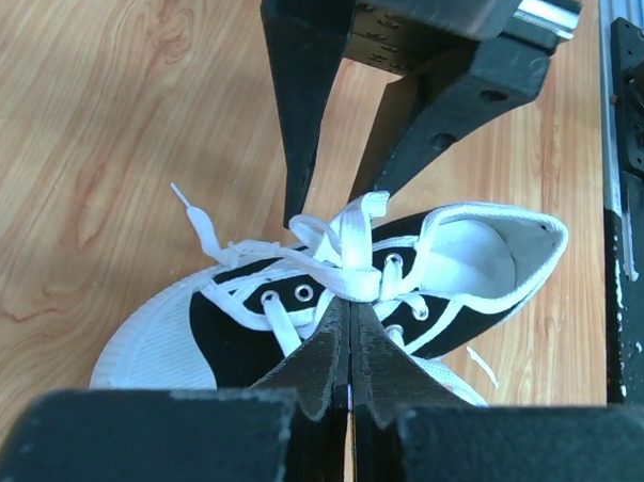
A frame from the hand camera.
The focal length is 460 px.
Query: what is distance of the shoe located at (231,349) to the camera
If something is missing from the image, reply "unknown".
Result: Roughly 20.6 centimetres
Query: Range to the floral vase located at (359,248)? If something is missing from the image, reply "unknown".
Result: unknown
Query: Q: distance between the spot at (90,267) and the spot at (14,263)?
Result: Roughly 3.2 centimetres
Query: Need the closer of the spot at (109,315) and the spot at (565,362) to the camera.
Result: The spot at (109,315)
